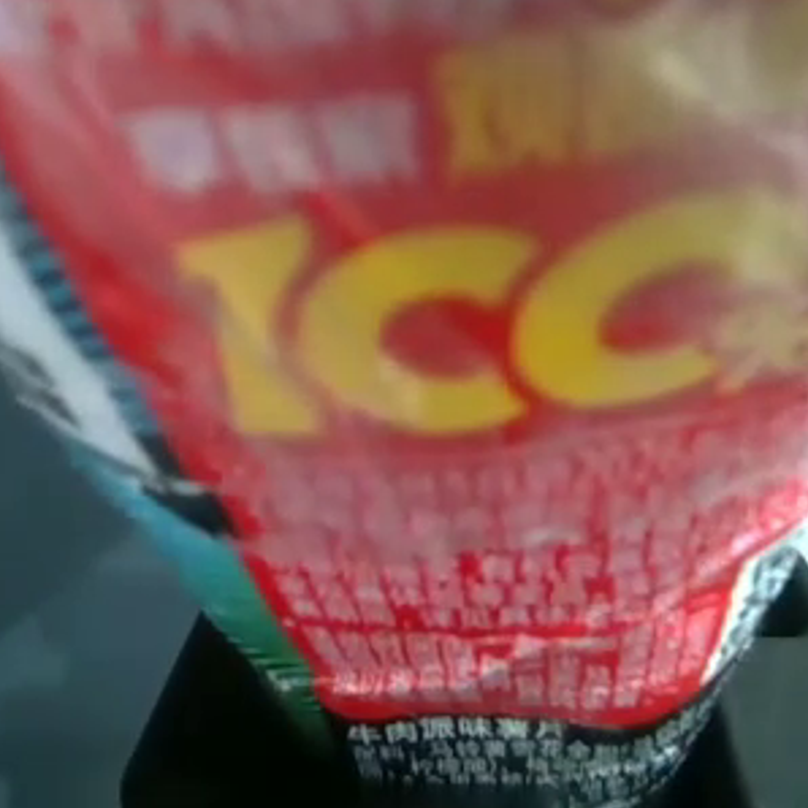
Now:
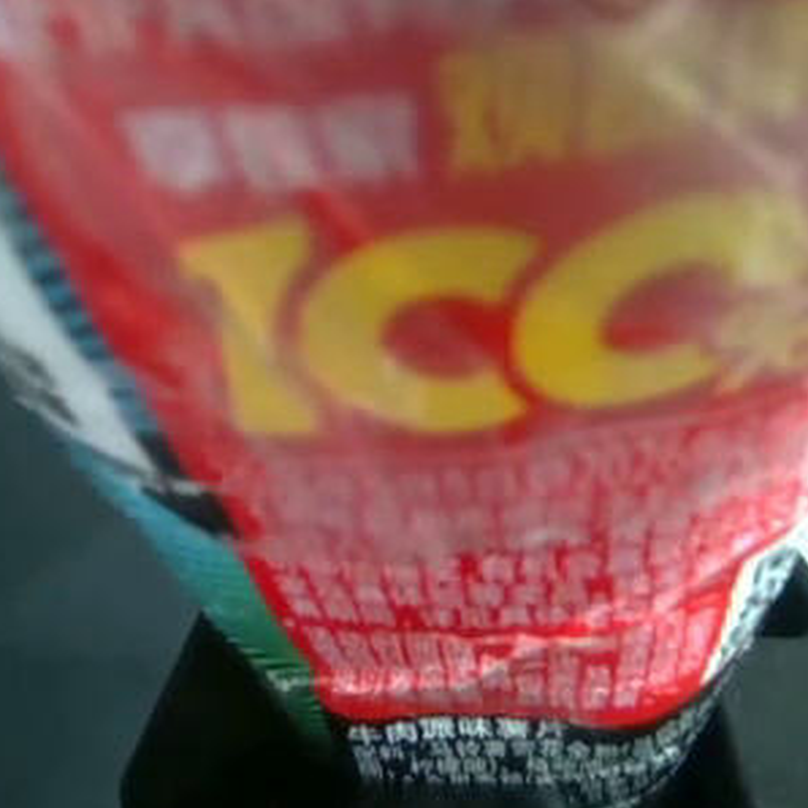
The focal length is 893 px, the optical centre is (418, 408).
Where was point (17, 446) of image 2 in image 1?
[1, 513]
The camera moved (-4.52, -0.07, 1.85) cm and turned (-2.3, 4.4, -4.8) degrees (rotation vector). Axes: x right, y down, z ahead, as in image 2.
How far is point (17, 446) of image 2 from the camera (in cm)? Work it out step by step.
Match in image 1: (1, 513)
Lens distortion: small
With the camera's turn undone = (1, 513) rotated by (2.3, -4.4, 4.8) degrees = (-90, 441)
Parallax in x = -90 − 17 = -107 px
Pixels from centre = -90 − 418 = -508 px
Depth = (focal length × move right − pixels from centre × move ahead) ÷ parallax = (893 × (-4.52) − (-508) × 1.85) ÷ (-107) = (-4036.36 − (-939.8)) ÷ (-107) = -3096.56 ÷ (-107) = 28.9 cm
